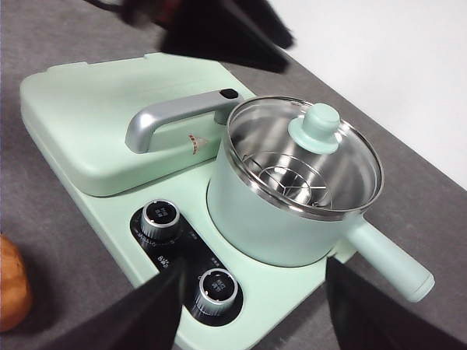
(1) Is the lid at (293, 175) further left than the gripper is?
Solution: No
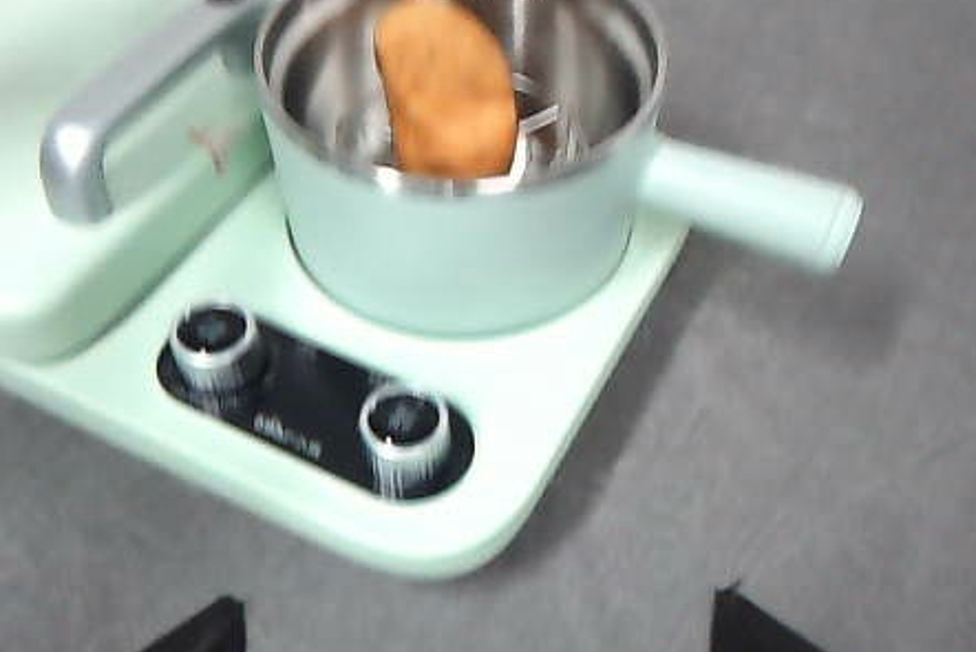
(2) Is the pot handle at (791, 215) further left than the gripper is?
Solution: No
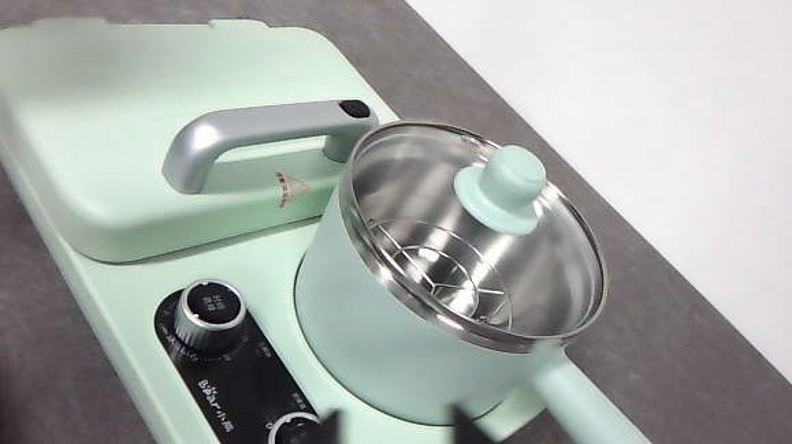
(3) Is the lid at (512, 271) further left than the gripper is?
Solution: No
